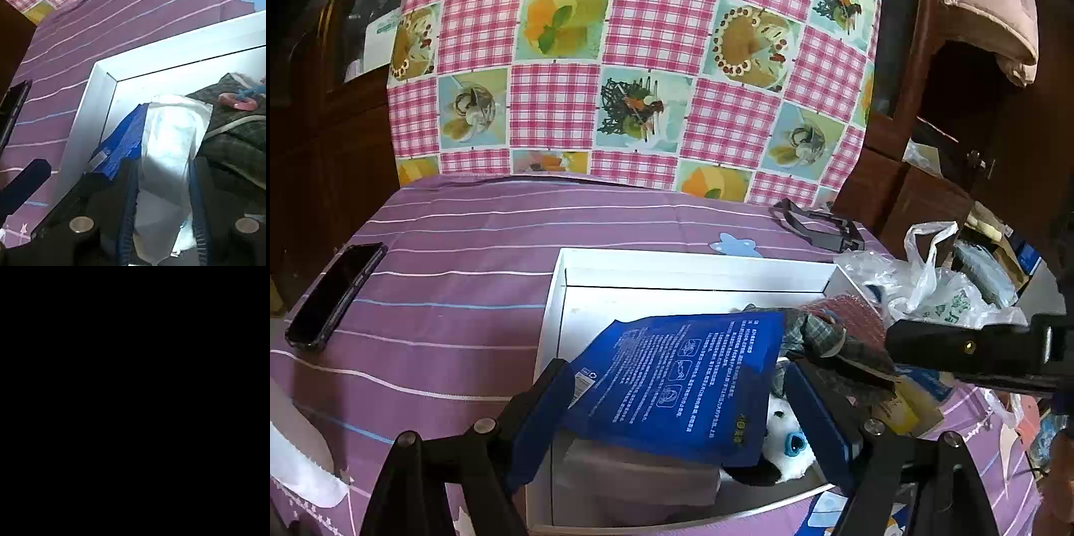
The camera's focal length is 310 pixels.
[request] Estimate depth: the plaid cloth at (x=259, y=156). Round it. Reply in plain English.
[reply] Its depth is about 14 cm.
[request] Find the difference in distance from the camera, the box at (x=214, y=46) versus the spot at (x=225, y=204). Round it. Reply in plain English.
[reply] Something like 17 cm.
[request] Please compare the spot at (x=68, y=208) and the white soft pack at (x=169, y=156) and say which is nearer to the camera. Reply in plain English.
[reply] The white soft pack at (x=169, y=156), it seems.
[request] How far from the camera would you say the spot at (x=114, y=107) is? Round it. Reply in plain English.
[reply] About 33 cm.
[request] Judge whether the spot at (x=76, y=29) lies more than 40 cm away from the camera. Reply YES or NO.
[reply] YES
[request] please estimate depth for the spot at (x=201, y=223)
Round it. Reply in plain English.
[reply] Close to 9 cm.
